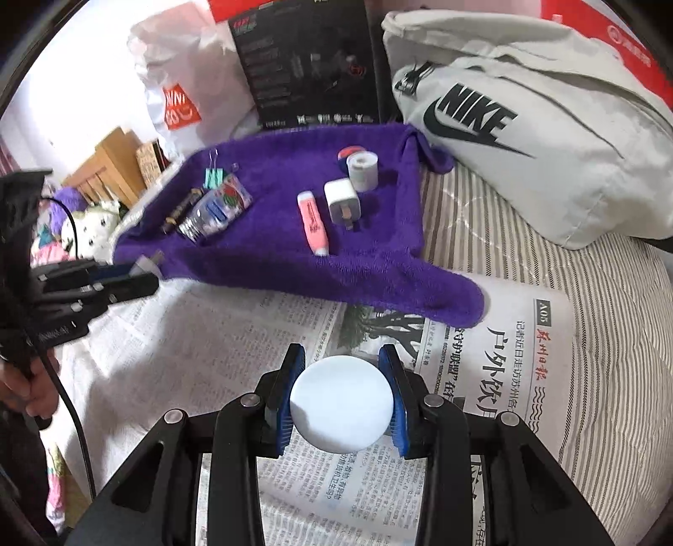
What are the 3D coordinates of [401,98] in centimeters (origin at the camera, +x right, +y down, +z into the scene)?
(7.9, -25.0, 27.3)

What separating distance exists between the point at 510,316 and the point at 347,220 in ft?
0.486

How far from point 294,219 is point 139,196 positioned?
879 millimetres

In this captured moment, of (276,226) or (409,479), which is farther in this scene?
(276,226)

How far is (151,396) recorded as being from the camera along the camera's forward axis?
16.2cm

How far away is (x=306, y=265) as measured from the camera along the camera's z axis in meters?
0.166

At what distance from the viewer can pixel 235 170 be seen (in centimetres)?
31.8

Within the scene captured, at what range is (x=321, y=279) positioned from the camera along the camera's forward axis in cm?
17.3

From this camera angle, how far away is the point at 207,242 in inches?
9.62

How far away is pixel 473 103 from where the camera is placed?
7.05 inches

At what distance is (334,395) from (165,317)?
20.8 cm

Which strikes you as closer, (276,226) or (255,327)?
(255,327)

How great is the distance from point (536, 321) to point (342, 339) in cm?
14.0

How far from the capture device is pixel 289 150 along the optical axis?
301mm

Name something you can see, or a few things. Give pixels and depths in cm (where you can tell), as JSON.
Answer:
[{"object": "bed", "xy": [610, 294]}, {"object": "white-and-blue tube", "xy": [343, 403], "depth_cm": 8.4}]

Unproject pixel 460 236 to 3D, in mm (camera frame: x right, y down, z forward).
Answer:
(103, -43, 205)

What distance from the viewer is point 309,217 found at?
219 millimetres

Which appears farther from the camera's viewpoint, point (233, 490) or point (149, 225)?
point (149, 225)
